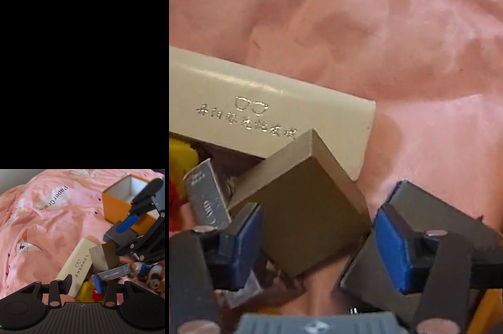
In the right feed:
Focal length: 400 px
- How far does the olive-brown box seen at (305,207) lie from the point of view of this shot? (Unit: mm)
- It's roughly 217 millimetres from the lens.
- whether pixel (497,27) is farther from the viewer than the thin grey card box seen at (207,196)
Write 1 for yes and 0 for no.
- 1
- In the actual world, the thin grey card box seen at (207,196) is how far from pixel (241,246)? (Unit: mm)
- Around 135 millimetres.
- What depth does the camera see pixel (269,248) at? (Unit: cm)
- Roughly 22.4 centimetres from the viewpoint.
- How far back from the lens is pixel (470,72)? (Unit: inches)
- Around 11.9 inches.
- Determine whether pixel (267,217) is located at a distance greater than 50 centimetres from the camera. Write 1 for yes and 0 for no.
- 0
